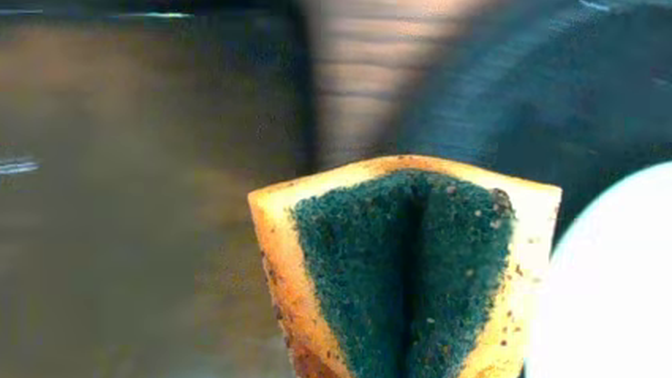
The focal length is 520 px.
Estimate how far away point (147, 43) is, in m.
0.206
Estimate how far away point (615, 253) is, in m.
0.263
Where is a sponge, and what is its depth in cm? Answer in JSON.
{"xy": [405, 238], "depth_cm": 7.5}
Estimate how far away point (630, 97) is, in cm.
26.5
